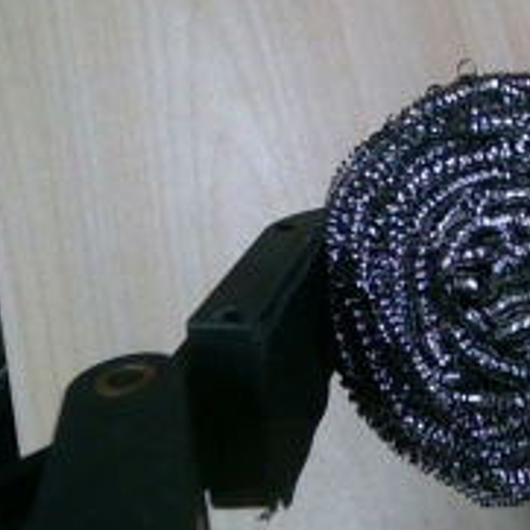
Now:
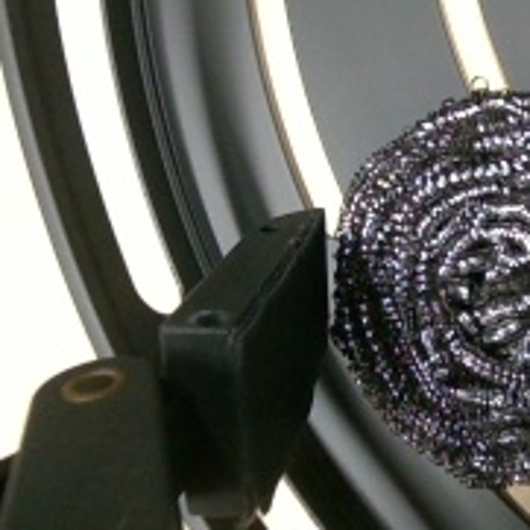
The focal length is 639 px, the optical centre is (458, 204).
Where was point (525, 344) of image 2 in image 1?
moved
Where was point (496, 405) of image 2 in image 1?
moved
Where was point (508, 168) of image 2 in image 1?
moved
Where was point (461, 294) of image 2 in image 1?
moved
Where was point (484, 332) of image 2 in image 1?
moved
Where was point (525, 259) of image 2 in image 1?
moved
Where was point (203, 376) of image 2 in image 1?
on the gripper
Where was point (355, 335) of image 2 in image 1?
on the gripper
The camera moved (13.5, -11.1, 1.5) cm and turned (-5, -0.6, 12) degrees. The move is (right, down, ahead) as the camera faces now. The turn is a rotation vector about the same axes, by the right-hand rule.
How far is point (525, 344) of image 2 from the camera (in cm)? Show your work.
Match in image 1: it moved, so can't triangulate
Depth: about 7.9 cm
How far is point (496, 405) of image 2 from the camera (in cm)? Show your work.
Match in image 1: it moved, so can't triangulate
Depth: about 7.9 cm
